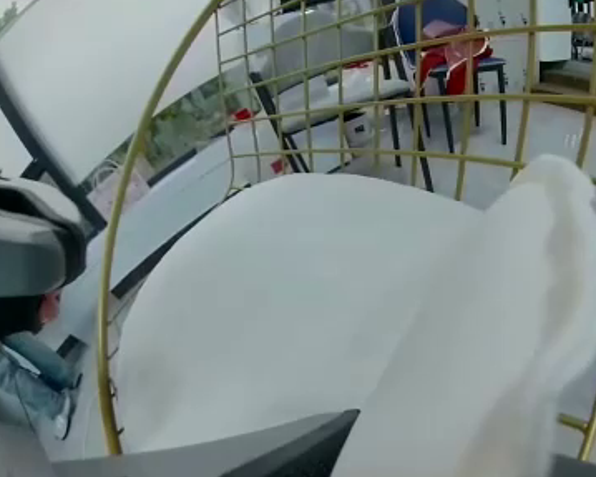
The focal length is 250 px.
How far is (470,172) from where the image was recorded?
97.9cm

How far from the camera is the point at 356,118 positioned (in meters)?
1.383

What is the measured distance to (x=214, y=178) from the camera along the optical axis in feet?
5.330

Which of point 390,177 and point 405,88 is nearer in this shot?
point 405,88

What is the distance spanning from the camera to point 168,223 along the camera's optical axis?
165.0 centimetres

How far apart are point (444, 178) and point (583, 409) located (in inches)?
40.30

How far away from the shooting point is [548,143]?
2.955 ft

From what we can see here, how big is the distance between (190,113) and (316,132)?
3.079ft

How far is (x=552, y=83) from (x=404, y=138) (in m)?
1.550

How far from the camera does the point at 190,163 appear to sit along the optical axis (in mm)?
1624

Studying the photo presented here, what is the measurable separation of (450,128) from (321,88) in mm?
676

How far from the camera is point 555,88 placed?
1207 mm

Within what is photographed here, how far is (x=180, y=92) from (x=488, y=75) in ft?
6.667

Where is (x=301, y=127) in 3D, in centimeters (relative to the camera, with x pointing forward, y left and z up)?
(77.1, 0.1, 33.8)

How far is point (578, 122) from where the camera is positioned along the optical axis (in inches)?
37.14

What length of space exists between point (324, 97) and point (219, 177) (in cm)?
77.5

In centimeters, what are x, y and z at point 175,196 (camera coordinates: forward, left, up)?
(159.9, 76.2, 26.7)

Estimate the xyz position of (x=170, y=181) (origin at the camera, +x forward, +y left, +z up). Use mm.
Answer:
(1553, 775, 350)

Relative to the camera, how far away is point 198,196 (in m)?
1.641
